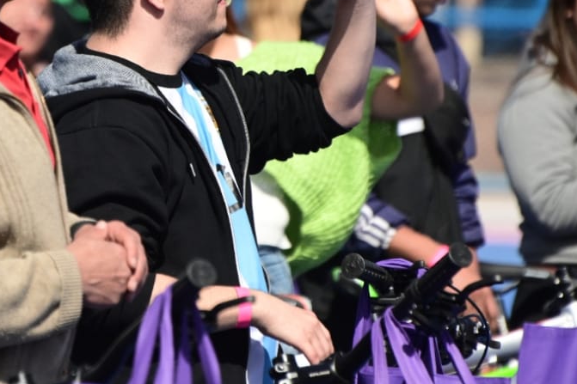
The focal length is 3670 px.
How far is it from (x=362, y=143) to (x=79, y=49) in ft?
6.53

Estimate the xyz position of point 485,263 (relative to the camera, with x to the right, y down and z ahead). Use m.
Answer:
(0.57, 0.21, 10.73)

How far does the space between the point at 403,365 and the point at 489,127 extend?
22.2 m

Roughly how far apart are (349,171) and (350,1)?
1.35 m

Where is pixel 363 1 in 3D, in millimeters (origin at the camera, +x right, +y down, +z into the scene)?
(154, -394, 7582)

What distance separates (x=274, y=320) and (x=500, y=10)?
21.4 metres

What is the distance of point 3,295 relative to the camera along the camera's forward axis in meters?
5.69

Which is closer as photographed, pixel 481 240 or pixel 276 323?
pixel 276 323

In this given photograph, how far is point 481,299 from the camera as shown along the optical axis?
33.0 ft

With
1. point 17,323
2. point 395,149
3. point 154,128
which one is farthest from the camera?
point 395,149

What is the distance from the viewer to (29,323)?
5754 mm

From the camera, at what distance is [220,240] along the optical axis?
22.9 feet

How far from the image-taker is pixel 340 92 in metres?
7.78

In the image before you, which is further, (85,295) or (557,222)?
(557,222)

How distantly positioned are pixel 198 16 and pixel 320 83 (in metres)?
0.69

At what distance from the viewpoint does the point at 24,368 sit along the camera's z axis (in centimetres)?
602

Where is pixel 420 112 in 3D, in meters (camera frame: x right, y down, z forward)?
(0.34, -0.21, 9.44)

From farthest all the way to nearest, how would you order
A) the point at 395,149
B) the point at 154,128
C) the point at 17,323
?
the point at 395,149 → the point at 154,128 → the point at 17,323

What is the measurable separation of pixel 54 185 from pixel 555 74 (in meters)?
4.77

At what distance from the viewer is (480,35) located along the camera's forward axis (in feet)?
95.3

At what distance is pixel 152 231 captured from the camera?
6756 millimetres

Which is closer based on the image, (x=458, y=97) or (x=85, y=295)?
(x=85, y=295)

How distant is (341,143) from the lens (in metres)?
8.98
